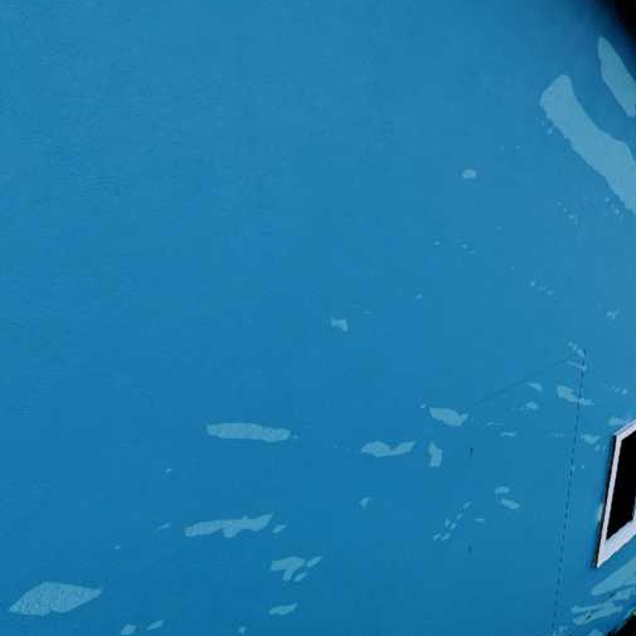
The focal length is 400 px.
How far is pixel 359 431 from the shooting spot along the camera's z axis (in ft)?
6.08

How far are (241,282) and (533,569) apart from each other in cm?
322

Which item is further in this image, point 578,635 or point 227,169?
point 578,635

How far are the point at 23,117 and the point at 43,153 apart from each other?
0.09 meters

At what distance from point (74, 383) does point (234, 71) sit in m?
1.06

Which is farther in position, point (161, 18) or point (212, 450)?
point (212, 450)

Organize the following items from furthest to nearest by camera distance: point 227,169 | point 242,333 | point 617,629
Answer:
point 617,629 > point 242,333 > point 227,169

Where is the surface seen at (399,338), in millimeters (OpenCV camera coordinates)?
(366, 85, 1803)

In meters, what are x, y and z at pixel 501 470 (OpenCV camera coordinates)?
(1.13, 0.92, 2.51)

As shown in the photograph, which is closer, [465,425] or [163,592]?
[163,592]

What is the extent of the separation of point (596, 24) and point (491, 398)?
6.27 feet

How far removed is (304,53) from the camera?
1.26m

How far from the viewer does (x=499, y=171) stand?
1794 mm

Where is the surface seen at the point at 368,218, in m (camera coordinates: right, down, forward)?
(0.20, -0.39, 1.55)

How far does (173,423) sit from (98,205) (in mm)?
753

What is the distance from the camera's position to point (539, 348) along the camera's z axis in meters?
2.33

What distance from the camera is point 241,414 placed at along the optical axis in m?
1.54

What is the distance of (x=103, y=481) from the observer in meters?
1.38

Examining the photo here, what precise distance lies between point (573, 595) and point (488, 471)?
2.23m

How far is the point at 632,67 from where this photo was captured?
79.4 inches

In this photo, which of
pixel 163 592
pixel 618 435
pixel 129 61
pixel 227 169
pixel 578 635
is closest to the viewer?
pixel 129 61

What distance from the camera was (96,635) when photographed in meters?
1.54

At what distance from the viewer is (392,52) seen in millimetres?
1392
